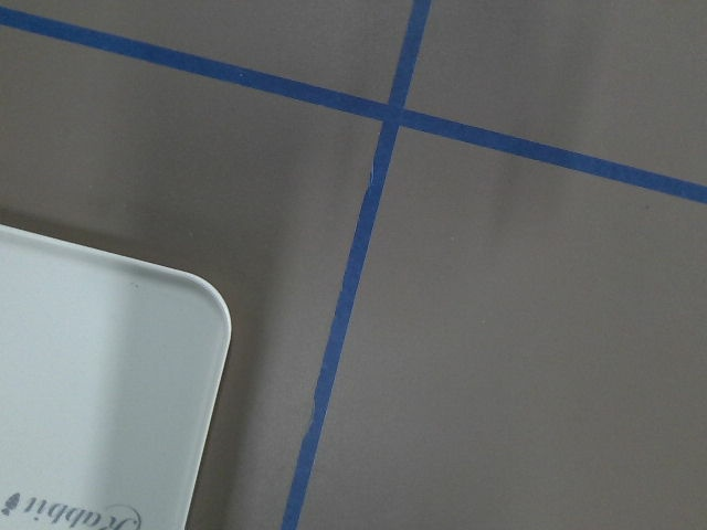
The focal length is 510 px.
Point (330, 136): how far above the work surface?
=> 0.000m
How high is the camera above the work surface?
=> 0.309m
